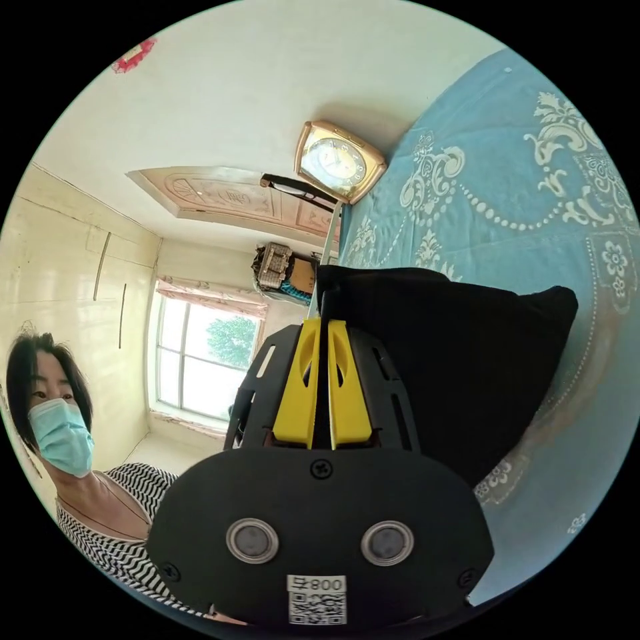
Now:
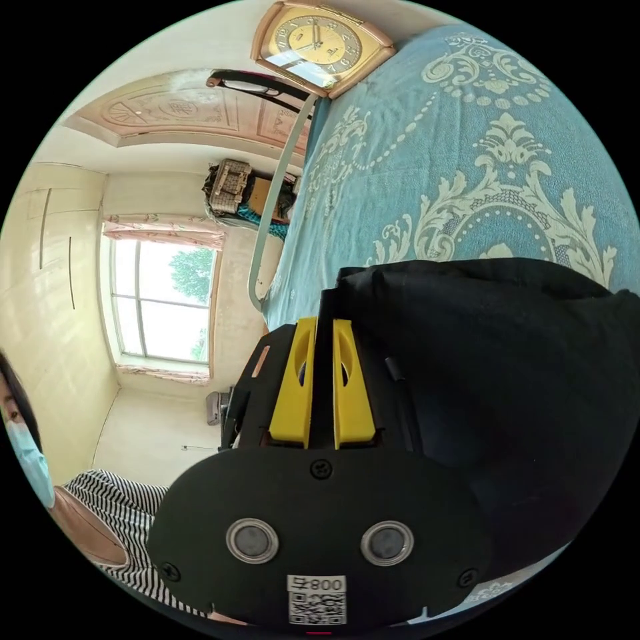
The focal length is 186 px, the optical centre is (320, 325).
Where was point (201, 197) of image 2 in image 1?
[250, 273]
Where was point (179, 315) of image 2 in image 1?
[220, 374]
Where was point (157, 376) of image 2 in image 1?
[190, 428]
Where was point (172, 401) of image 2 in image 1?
[201, 454]
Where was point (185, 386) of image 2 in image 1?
[216, 441]
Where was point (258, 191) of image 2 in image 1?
[297, 270]
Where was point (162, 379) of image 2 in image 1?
[195, 431]
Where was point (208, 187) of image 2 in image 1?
[256, 265]
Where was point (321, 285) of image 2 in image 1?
hidden
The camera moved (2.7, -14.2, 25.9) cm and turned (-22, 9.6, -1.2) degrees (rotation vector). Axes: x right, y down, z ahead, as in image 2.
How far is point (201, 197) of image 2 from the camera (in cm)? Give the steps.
Same point in image 1: (250, 273)
Lens distortion: too large to triangulate
Estimated depth: about 200.0 cm
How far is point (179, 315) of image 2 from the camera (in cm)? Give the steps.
Same point in image 1: (220, 374)
Lens distortion: too large to triangulate
Estimated depth: about 294.0 cm
